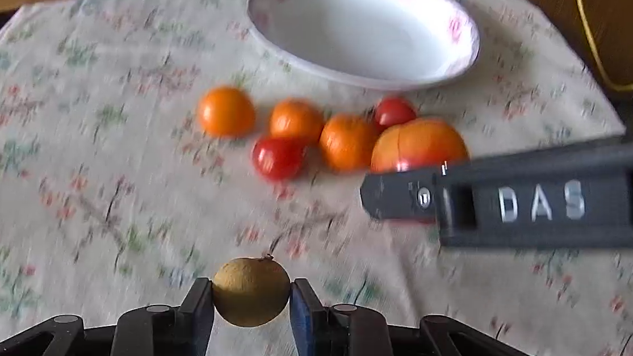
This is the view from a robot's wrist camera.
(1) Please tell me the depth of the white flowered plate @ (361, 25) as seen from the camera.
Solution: 32.8 centimetres
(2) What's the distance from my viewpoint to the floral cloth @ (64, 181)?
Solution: 23.5 centimetres
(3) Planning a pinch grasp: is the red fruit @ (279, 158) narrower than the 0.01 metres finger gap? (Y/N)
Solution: N
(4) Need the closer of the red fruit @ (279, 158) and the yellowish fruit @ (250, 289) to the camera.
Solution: the yellowish fruit
